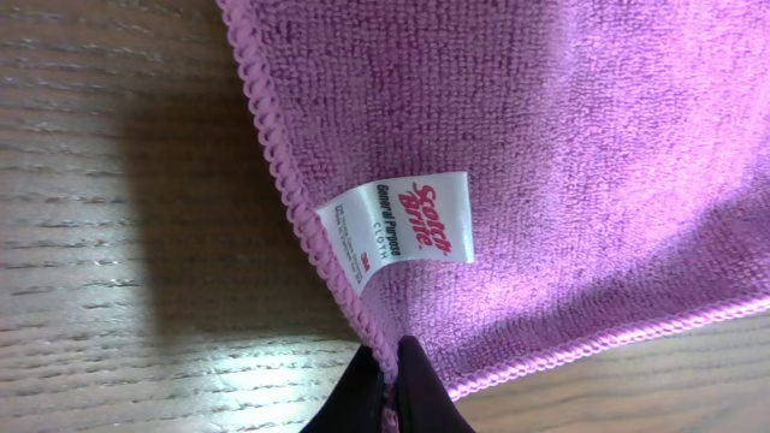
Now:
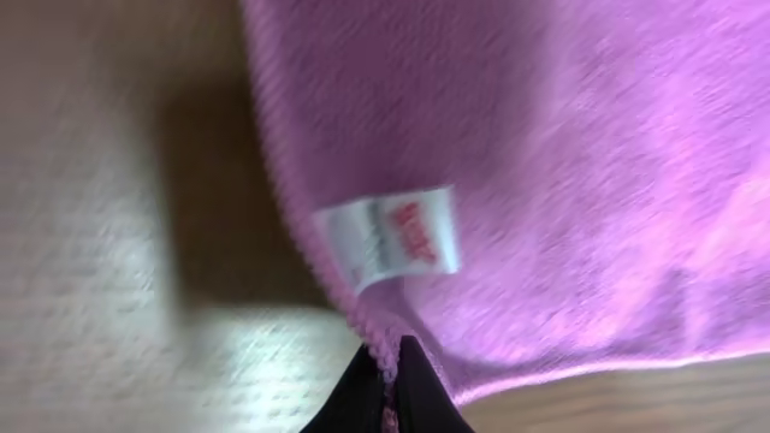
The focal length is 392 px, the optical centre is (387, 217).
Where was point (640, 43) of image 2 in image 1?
out of view
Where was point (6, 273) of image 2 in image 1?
out of view
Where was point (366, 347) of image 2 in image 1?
on the gripper
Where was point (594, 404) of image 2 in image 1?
[577, 397]
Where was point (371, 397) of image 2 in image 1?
on the gripper
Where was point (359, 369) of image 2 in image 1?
on the gripper
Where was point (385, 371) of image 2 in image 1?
on the gripper
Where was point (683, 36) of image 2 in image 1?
out of view
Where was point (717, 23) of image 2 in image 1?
out of view
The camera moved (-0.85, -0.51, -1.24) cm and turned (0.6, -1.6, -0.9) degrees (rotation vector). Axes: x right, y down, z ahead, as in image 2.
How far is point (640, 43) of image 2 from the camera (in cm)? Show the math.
In image 1: out of view, so can't triangulate
Estimated depth ≈ 11.1 cm
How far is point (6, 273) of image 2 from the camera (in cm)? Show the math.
In image 1: out of view, so can't triangulate
Estimated depth ≈ 7.9 cm
